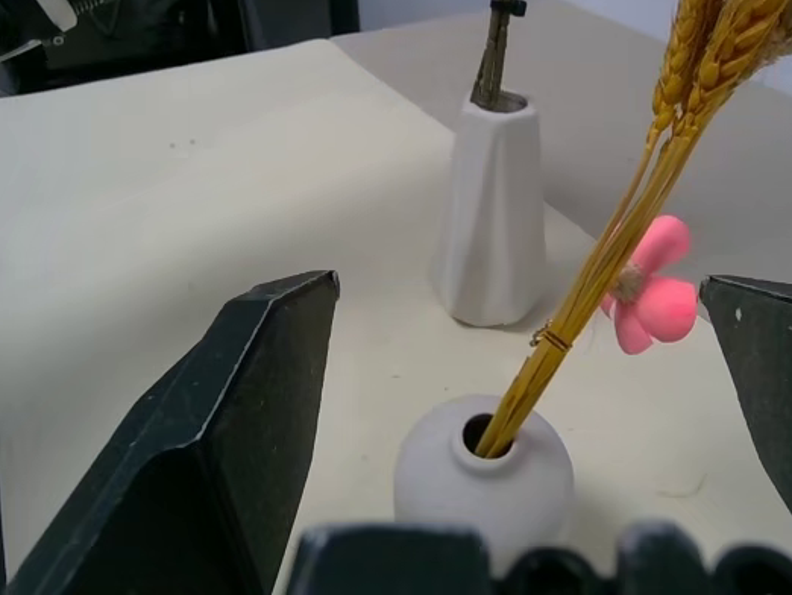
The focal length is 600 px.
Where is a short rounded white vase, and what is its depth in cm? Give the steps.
Pixel: (515, 497)
Opposite edges: (407, 435), (567, 519)
Span in the image = √((567 − 407)² + (519 − 435)²) = 181 px
True span ≈ 6.7 cm
Distance from the camera = focal length × true span ÷ span in the image = 600 × 6.7 ÷ 181 = 22.2 cm
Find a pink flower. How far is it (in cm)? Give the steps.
Pixel: (650, 305)
Opposite edges: (625, 268), (695, 313)
Span in the image = √((695 − 625)² + (313 − 268)²) = 83 px
True span ≈ 2.5 cm
Distance from the camera = focal length × true span ÷ span in the image = 600 × 2.5 ÷ 83 = 18.1 cm
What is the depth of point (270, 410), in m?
0.071
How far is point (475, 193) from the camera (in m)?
0.330
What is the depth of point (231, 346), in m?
0.068
